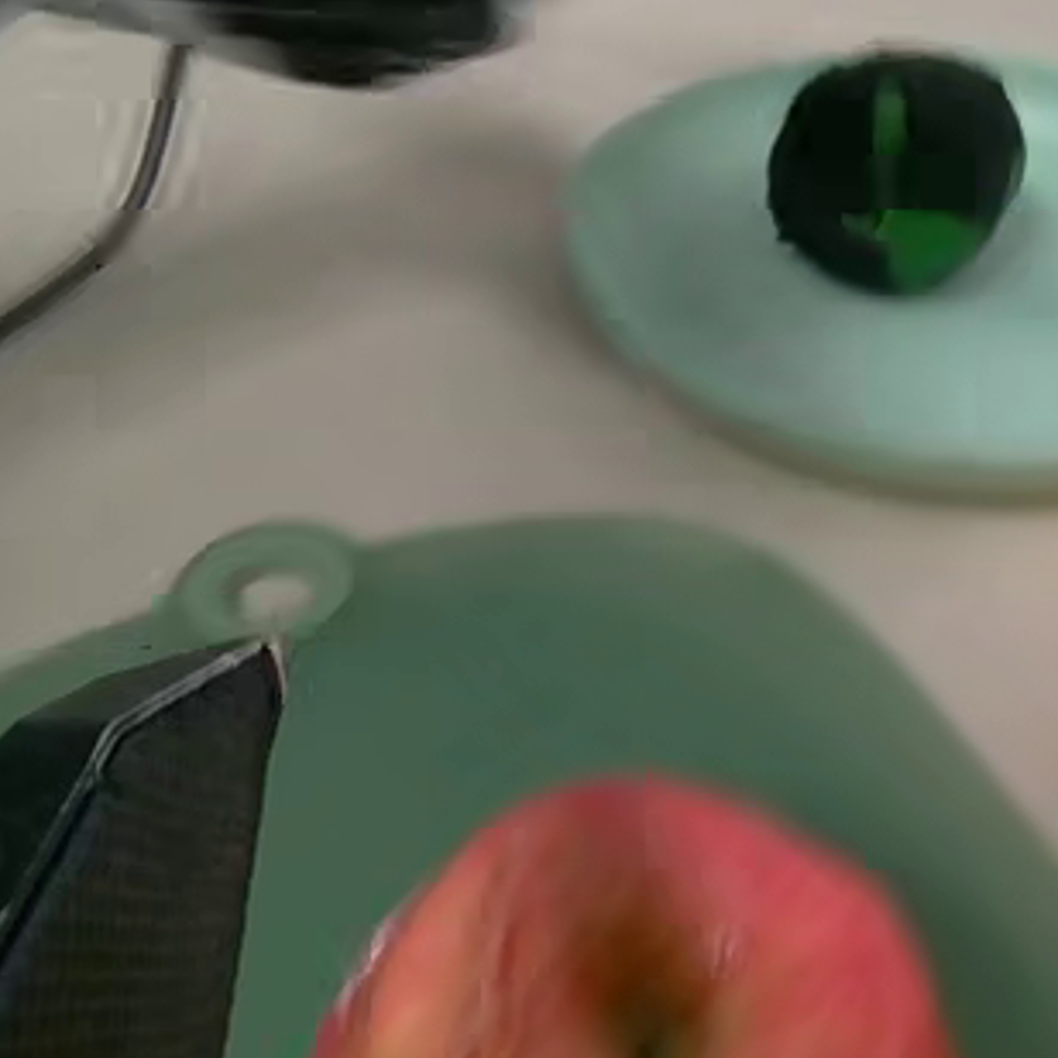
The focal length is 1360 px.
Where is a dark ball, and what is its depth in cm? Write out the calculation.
Location: (901, 145)
Endpoints: (846, 283), (943, 55)
Size in the image = √((943 − 846)² + (283 − 55)²) = 248 px
Actual size ≈ 5.7 cm
Distance = focal length × actual size / size in the image = 1360 × 5.7 / 248 = 31.3 cm
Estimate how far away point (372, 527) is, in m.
0.29
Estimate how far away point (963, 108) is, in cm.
31.8
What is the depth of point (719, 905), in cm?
15.3
